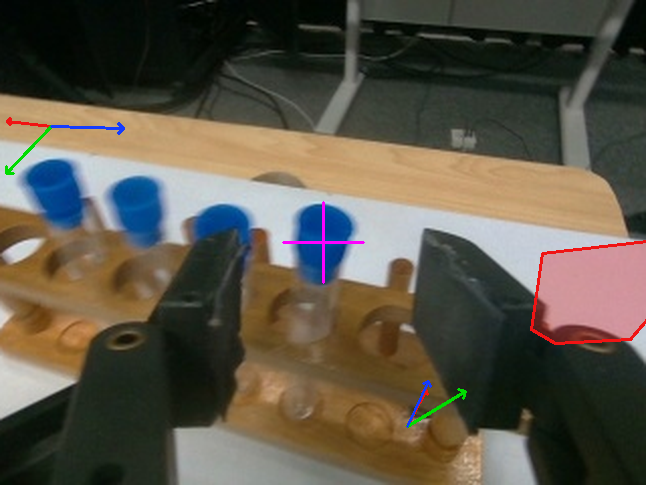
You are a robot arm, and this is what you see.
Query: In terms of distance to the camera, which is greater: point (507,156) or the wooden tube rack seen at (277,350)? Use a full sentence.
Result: Out of point (507,156) and the wooden tube rack seen at (277,350), the one further from the camera is point (507,156).
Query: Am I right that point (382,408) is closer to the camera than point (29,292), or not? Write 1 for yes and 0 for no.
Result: 0
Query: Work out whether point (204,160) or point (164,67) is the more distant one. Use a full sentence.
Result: Comparing point (204,160) with point (164,67), the object at greater depth is point (164,67).
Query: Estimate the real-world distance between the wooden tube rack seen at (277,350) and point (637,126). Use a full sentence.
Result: A straight line from the wooden tube rack seen at (277,350) to point (637,126) would be 1767 millimeters long.
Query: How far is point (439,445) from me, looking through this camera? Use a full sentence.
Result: Point (439,445) appears at a camera distance of 178 millimeters.
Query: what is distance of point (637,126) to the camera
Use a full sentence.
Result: Point (637,126) appears at a camera distance of 1511 millimeters.
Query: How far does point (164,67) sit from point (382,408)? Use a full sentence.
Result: The direct distance between point (382,408) and point (164,67) works out to 1577 millimeters.
